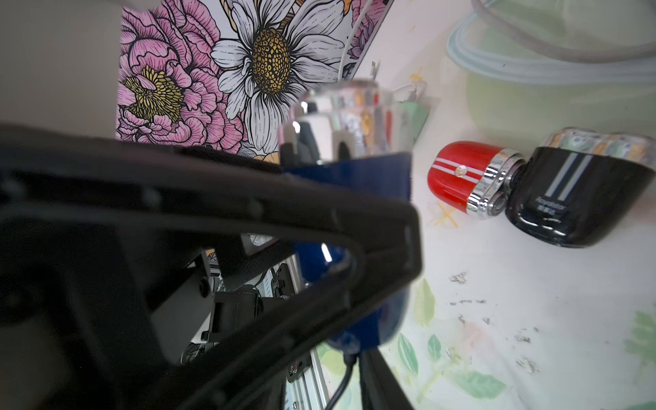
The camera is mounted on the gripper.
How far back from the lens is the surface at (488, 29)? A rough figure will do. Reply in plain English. It's 0.24 m away.
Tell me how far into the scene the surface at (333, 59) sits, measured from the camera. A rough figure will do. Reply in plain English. About 0.47 m from the camera.
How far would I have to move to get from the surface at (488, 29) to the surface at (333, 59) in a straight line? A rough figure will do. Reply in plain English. Just about 0.30 m.
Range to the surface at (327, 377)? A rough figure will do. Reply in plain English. It's roughly 0.34 m from the lens.
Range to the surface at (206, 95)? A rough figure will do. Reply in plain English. Depth: 0.44 m.
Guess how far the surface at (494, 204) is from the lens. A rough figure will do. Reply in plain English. About 0.18 m from the camera.
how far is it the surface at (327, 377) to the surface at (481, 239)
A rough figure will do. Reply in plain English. Close to 0.28 m.
